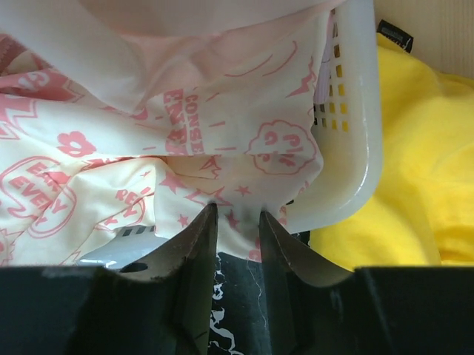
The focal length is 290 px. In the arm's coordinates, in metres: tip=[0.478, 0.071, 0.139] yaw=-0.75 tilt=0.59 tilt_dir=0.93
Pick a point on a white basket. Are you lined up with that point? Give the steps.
White basket: at (348, 129)
Going straight down, the gripper lands at: (236, 218)
Offset right in the picture ≈ 0.057 m
Offset up in the picture ≈ 0.044 m
Picture right, in the arm's axes = (cos(yaw), sin(yaw)) = (cos(-0.75), sin(-0.75)) = (0.732, -0.682)
Picture up, in the arm's axes = (-sin(yaw), cos(yaw)) = (0.682, 0.732)
Move = offset right * picture right + offset up * picture up = 0.057 * (0.732, -0.682) + 0.044 * (0.682, 0.732) = (0.072, -0.007) m
New position = tip + move = (0.478, 0.071) + (0.072, -0.007) = (0.550, 0.064) m
Length of the move = sqrt(0.072^2 + (-0.007)^2) = 0.072 m
Lined up (within 0.02 m)? 0.072 >= 0.02, so no
